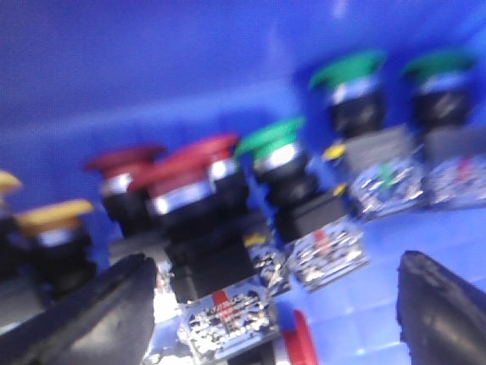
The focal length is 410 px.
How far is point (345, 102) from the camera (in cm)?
19.9
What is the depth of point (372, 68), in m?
0.201
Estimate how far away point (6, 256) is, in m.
0.151
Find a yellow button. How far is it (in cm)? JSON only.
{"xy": [47, 218], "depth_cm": 17.1}
